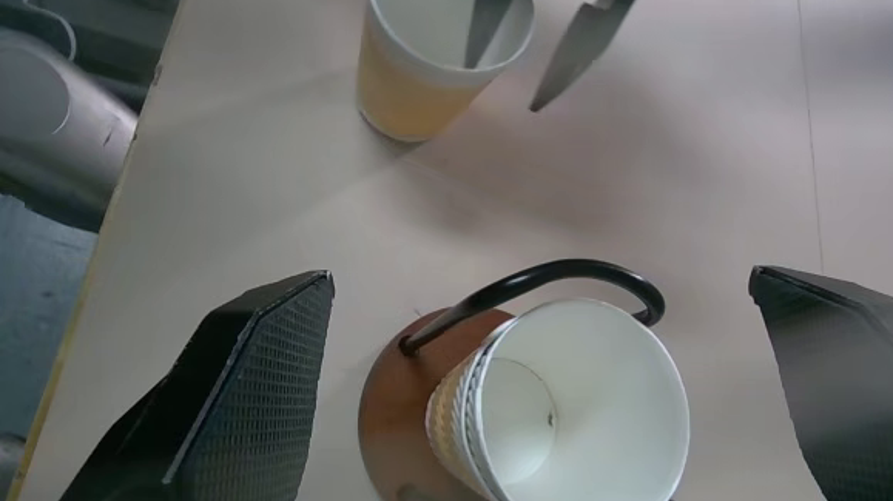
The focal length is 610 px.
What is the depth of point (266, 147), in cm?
29.0
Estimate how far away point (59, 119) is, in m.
0.354
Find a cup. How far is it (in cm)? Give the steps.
Pixel: (417, 85)
Edges: (364, 25), (528, 43)
Size in the image = sqrt((528 - 364)^2 + (43 - 25)^2) = 165 px
Physical size ≈ 6.5 cm
Distance = focal length * physical size / size in the image = 610 * 6.5 / 165 = 24.0 cm
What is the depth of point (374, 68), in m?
0.260
